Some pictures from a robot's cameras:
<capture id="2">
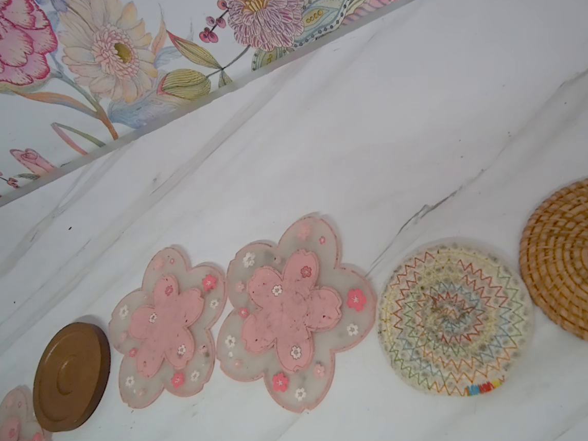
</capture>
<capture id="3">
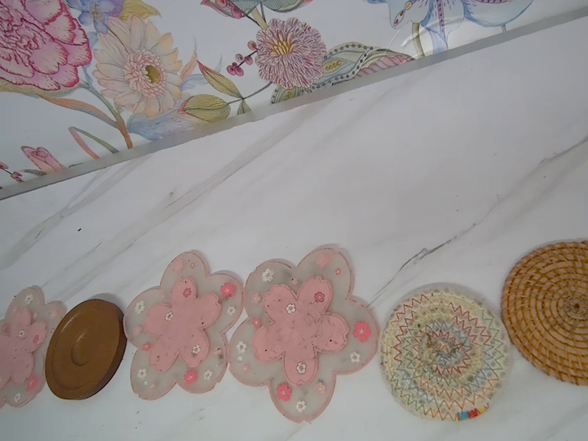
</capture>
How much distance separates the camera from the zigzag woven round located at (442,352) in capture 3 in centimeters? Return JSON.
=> {"result_cm": 29}
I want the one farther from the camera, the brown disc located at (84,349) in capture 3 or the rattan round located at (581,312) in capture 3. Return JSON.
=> {"result": "brown disc"}
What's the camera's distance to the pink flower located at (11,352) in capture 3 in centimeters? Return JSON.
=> {"result_cm": 45}
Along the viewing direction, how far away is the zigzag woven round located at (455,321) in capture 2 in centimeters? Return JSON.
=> {"result_cm": 24}
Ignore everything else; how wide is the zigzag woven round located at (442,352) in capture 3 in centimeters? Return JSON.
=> {"result_cm": 10}
